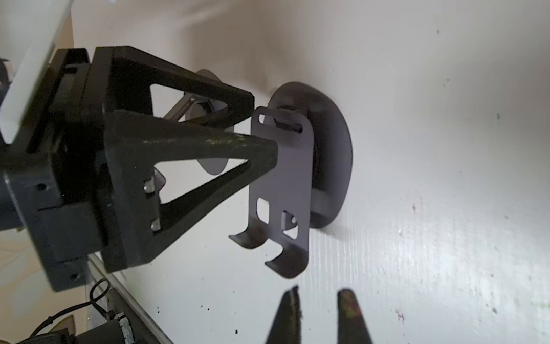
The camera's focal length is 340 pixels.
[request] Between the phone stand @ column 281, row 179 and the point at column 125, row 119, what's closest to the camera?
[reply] The point at column 125, row 119
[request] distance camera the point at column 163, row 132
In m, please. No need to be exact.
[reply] About 0.17 meters
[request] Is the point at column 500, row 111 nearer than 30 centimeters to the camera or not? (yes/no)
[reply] Yes
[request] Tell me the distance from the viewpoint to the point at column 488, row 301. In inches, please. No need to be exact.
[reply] About 6 inches
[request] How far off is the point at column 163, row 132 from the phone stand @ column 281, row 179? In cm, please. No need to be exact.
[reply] About 7 centimeters
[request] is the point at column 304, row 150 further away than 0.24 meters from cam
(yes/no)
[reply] No
